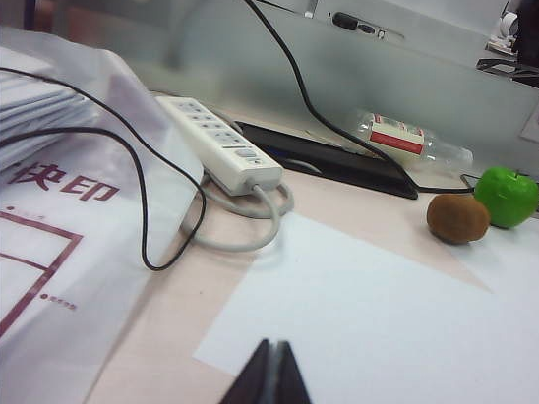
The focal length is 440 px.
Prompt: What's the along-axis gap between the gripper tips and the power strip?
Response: Approximately 316 mm.

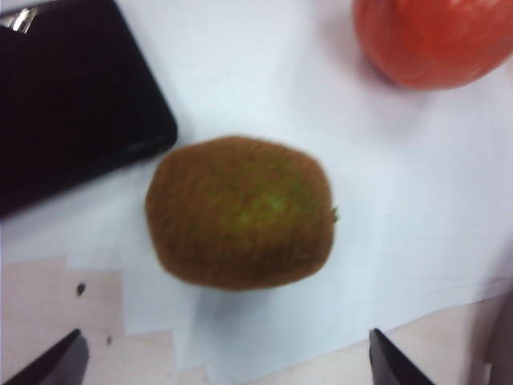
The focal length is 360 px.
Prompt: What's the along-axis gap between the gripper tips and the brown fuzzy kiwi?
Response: Approximately 33 mm.

